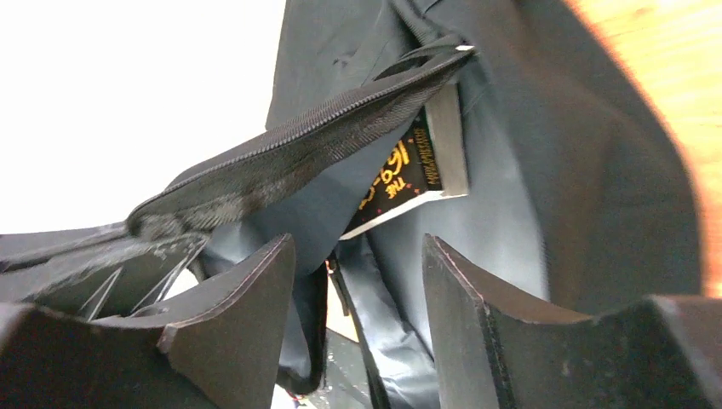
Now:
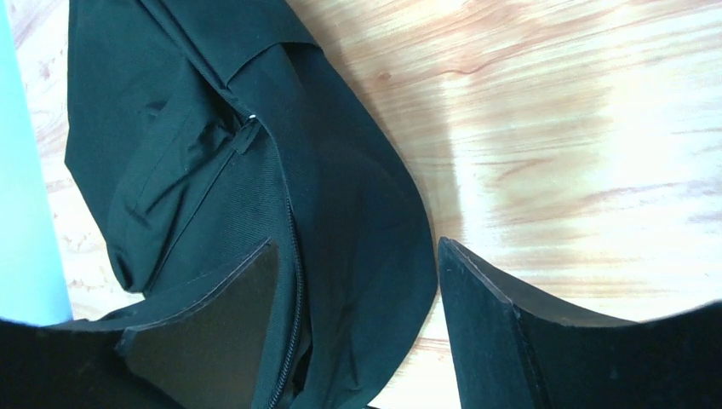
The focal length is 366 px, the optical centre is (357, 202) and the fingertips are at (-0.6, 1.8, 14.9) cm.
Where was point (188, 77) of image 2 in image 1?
[386, 14]
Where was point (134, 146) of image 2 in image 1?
[323, 97]
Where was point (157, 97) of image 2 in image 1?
[353, 45]
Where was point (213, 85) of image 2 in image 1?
[406, 17]
